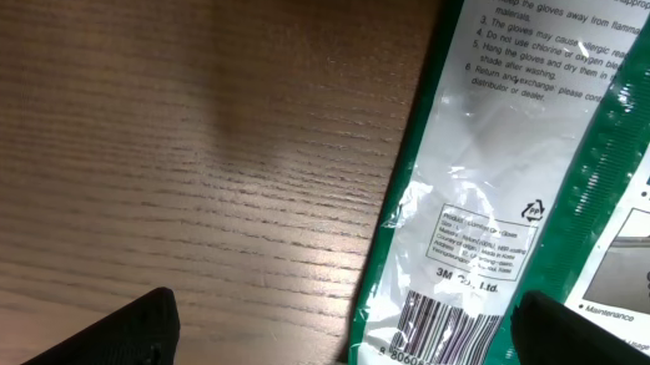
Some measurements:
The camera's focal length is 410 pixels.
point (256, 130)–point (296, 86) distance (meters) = 0.020
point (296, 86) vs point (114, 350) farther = point (296, 86)
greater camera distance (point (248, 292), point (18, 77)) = point (248, 292)
